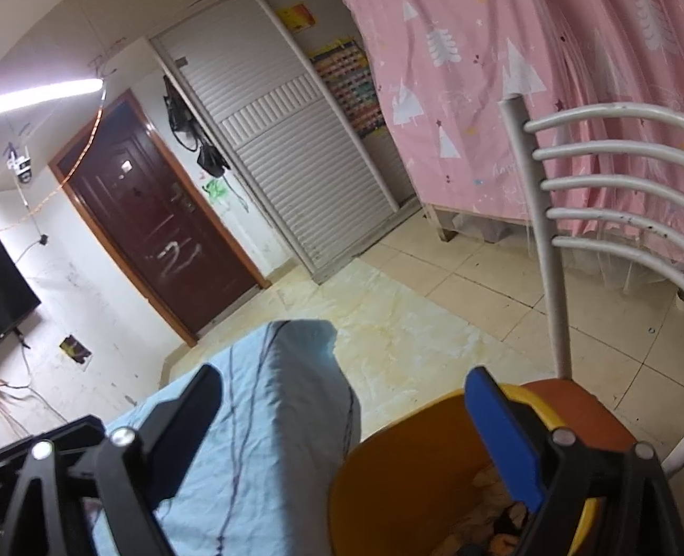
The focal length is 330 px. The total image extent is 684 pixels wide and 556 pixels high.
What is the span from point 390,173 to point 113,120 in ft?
7.418

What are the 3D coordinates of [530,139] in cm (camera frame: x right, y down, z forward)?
(20.8, -15.4, 29.2)

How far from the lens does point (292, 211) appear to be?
2010 millimetres

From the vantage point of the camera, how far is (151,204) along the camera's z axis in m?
2.237

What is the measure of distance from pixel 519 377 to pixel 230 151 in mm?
1854

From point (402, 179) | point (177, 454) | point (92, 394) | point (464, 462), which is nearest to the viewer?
point (177, 454)

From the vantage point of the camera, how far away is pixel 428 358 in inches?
47.20

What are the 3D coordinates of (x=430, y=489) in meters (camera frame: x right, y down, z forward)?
(0.114, 0.273, 0.346)

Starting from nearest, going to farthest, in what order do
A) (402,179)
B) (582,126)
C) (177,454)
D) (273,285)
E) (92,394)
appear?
(177,454) → (582,126) → (92,394) → (402,179) → (273,285)

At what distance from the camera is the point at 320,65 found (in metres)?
1.828

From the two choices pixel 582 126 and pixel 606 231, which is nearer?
pixel 582 126

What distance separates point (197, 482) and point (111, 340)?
238.3 cm

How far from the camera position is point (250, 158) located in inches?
71.71

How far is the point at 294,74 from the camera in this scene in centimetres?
175.6

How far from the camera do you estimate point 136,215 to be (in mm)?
2213

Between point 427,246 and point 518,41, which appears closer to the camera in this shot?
point 518,41

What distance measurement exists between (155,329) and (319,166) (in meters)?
1.917

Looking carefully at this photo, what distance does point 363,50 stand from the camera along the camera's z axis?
189.0 cm

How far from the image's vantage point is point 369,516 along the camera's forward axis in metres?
0.286

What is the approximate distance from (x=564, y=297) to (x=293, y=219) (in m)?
1.809

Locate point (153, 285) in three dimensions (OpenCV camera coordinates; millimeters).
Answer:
(-1568, 52, 2391)

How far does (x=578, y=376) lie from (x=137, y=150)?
2988 millimetres
